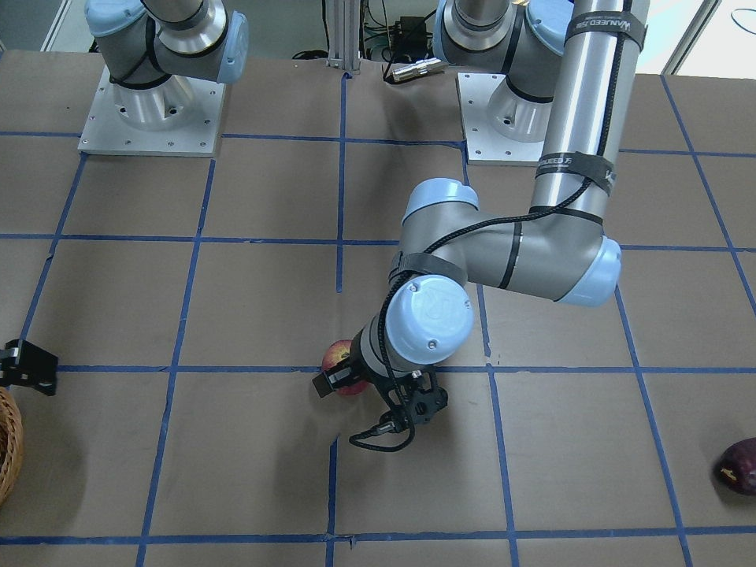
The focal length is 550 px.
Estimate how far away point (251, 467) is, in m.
0.774
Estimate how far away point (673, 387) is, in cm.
86.5
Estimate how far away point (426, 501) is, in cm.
76.4
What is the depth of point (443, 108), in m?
1.152
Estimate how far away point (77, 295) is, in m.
0.901
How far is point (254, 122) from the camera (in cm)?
110.8
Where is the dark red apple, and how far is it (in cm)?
(753, 465), 74.3 cm
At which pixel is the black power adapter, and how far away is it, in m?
(407, 39), 2.229 m
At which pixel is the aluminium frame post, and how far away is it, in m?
(342, 16), 1.089 m
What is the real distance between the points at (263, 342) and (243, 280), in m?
0.126
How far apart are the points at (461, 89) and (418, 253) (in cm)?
75.0
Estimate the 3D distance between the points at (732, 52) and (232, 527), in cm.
300.8
